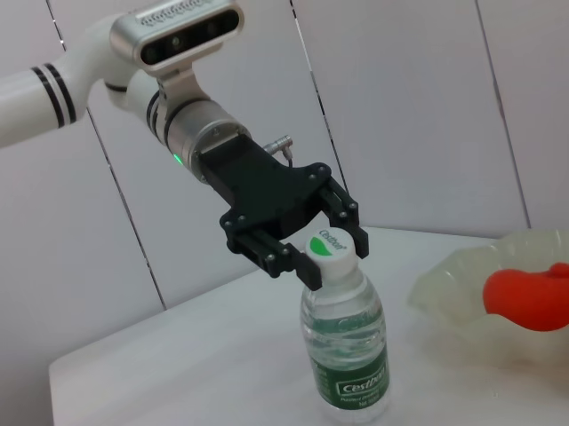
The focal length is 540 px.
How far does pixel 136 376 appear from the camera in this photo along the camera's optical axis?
0.671 m

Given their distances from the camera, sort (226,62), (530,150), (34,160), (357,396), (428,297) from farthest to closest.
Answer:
(226,62) → (34,160) → (530,150) → (428,297) → (357,396)

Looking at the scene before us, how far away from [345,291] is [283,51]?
0.705 m

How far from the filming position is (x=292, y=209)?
371 mm

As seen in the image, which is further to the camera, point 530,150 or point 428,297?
point 530,150

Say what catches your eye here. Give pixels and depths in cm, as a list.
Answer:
- bottle [345,342]: 38.5 cm

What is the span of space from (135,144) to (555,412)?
0.719 metres

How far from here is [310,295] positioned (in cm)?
38.7

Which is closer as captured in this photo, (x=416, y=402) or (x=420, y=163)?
(x=416, y=402)

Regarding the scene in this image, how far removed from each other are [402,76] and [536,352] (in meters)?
0.513

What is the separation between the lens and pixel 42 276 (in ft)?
2.762

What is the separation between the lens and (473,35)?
2.240 feet

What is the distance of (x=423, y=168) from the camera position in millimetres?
851

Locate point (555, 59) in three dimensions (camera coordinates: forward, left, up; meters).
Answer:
(0.600, -0.292, 0.172)

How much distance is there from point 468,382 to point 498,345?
4.0 centimetres

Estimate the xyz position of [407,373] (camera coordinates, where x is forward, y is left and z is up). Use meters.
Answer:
(0.485, -0.105, -0.143)

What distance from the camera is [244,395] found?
21.15 inches

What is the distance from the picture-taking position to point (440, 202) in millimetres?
846
